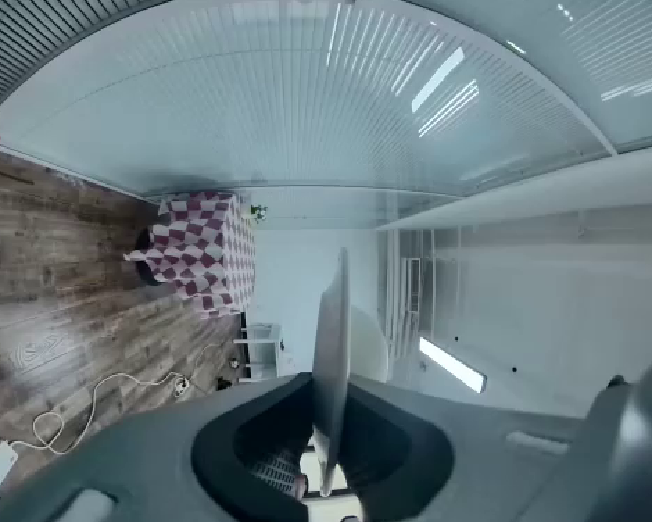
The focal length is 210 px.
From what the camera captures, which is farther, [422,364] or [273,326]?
[273,326]

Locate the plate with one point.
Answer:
(333, 338)

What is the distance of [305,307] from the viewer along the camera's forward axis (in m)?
3.822

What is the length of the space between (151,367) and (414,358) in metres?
3.987

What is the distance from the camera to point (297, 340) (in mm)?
3827

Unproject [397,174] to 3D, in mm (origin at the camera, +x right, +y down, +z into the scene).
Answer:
(424, -518, 1176)

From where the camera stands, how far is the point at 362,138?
801 mm

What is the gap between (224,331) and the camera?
8.947ft

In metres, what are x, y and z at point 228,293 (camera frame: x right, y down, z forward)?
(-0.535, 0.176, 1.076)

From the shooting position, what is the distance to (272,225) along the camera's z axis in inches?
119.26

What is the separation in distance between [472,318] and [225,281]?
121.83 inches

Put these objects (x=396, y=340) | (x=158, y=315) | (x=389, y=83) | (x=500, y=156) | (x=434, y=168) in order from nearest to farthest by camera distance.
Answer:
(x=389, y=83)
(x=500, y=156)
(x=434, y=168)
(x=158, y=315)
(x=396, y=340)

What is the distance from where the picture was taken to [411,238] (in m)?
3.796

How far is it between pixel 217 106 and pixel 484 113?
886 millimetres

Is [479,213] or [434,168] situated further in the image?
[479,213]

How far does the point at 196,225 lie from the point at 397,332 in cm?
356.1

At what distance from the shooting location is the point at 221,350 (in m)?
2.552

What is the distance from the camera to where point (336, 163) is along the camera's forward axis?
104.5cm
